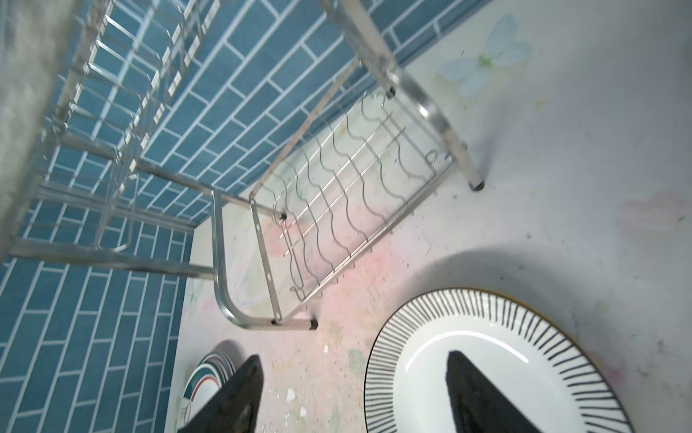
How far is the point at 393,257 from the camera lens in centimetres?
34.9

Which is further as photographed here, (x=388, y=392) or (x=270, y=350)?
(x=270, y=350)

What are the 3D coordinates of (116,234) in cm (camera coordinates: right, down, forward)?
(-67.7, 2.8, 70.5)

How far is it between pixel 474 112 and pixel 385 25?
0.207 metres

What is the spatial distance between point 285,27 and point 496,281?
458 millimetres

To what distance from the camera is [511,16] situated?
1.103 feet

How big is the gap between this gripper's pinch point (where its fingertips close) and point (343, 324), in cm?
29.0

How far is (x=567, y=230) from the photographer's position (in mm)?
240

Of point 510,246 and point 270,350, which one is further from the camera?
point 270,350

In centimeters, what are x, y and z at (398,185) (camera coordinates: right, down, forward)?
(7.6, -5.5, 37.4)

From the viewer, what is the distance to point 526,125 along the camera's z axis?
0.946 ft

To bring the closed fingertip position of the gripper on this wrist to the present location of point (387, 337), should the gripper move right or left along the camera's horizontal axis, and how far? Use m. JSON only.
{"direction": "right", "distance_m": 0.042}

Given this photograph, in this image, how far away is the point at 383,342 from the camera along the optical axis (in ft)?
0.883

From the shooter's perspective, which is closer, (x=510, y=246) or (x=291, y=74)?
(x=510, y=246)

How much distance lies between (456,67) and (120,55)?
1.750 feet

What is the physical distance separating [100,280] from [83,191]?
0.223 meters

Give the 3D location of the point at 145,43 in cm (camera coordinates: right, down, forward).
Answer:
(-32.2, -26.5, 38.2)

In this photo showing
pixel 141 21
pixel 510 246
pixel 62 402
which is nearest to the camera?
pixel 510 246

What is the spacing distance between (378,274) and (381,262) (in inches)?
0.63

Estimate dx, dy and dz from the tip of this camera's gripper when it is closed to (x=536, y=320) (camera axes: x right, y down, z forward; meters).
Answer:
(0.150, 0.021, 0.100)

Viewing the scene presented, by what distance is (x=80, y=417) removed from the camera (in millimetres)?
545

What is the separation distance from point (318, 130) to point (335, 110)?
55 millimetres

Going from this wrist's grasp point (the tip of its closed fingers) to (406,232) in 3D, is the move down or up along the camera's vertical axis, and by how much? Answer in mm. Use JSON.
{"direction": "up", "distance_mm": 39}

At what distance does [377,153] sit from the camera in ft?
1.369

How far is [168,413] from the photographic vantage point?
2.133 ft

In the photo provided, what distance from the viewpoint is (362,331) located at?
0.348 meters

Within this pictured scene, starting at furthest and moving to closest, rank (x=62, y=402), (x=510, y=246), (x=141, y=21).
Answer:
(x=62, y=402) > (x=141, y=21) > (x=510, y=246)
